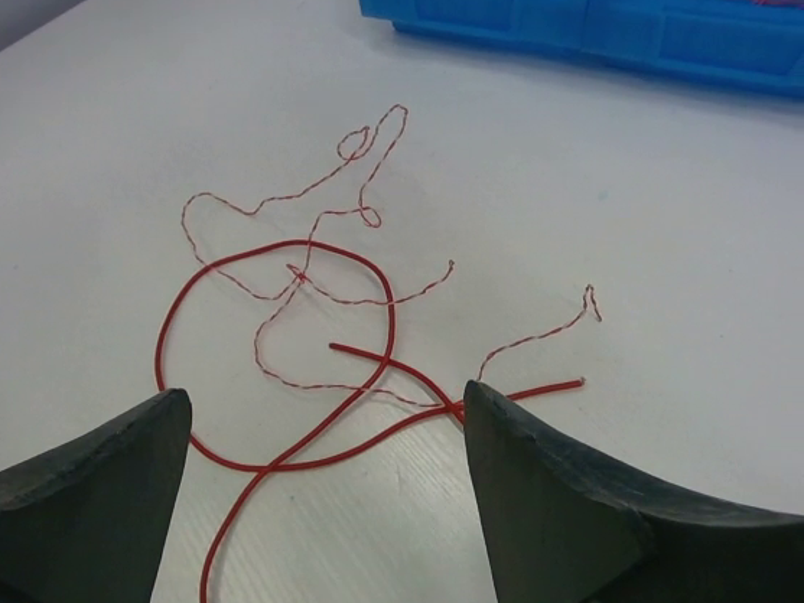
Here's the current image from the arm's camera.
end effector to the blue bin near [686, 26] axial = 23.5 cm
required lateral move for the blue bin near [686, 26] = right
